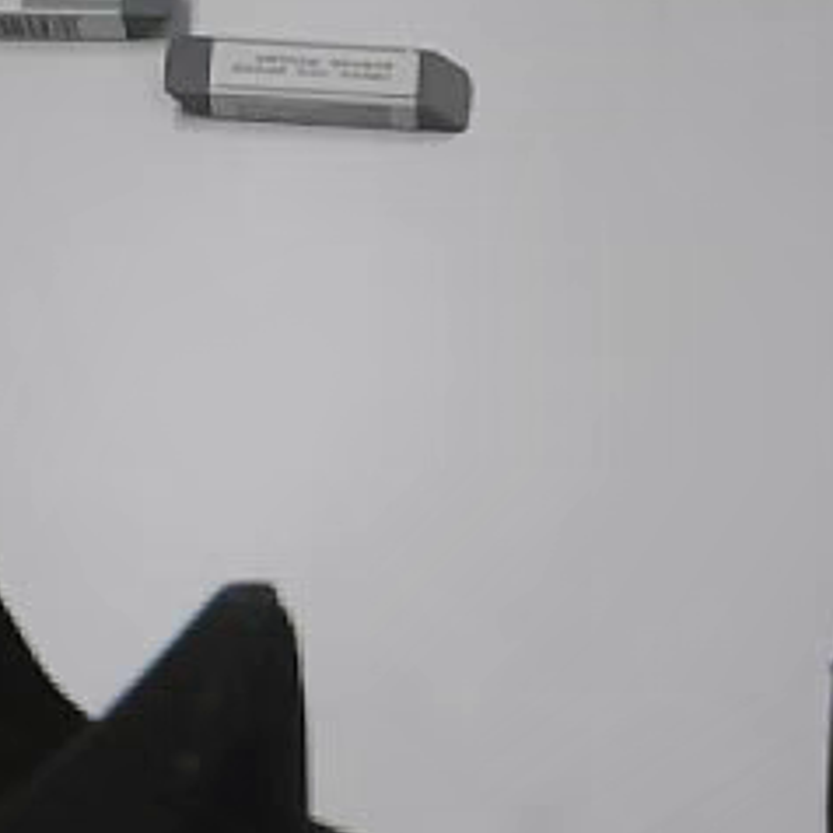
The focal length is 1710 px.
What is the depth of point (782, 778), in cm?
31.8
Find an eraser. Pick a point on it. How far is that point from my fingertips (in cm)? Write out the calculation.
Where the fingertips would meet: at (581, 708), depth ≈ 12.1 cm
Eraser: at (306, 82), depth ≈ 36.5 cm
Forward = object depth - fingertip depth = 36.5 - 12.1 = 24.4 cm
Right of the fingertips ≈ -6.1 cm
Down from the fingertips ≈ -8.2 cm
Distance = √(forward² + right² + down²) = √(24.4² + (-6.1)² + (-8.2)²) = 26.5 cm
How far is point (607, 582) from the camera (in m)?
0.33
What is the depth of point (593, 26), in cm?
38.7
